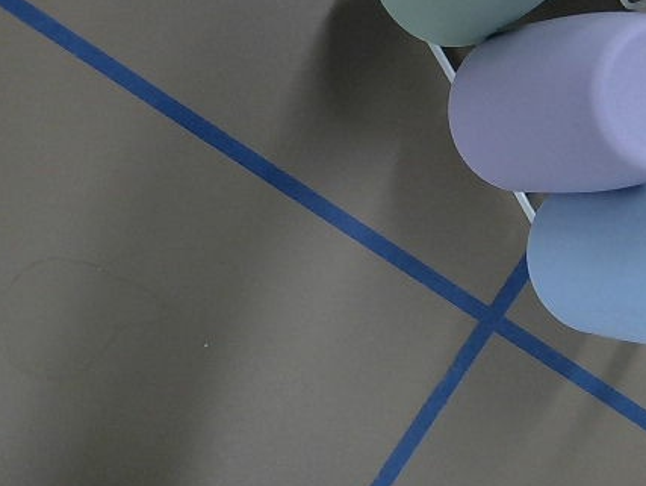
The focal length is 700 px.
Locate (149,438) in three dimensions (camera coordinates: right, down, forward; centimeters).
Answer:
(-9.4, 10.5, 39.3)

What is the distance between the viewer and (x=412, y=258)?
38.5 centimetres

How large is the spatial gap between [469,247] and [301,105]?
0.12 m

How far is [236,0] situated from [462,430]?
267mm

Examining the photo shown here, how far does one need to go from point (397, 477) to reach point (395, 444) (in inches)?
0.74

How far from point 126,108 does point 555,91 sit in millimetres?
233

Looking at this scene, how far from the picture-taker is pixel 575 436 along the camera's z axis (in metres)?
0.39

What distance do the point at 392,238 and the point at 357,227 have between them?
0.066 ft

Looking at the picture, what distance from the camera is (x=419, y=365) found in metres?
0.39

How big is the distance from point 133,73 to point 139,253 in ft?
0.32

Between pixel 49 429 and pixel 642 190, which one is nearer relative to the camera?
pixel 642 190

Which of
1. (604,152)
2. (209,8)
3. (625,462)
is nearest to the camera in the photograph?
(604,152)

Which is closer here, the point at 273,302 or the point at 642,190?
the point at 642,190

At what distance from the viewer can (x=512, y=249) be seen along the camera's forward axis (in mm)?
385

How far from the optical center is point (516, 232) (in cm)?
38.4

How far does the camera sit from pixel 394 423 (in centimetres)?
39.3

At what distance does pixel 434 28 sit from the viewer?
0.30 m

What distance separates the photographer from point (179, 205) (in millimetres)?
382

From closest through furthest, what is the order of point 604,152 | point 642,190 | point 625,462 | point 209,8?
point 604,152 < point 642,190 < point 209,8 < point 625,462

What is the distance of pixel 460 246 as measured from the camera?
0.39 m

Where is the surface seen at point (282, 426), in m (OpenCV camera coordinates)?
(-0.022, 0.100, 0.393)

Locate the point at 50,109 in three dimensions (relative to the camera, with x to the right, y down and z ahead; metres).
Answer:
(-0.144, -0.071, 0.377)
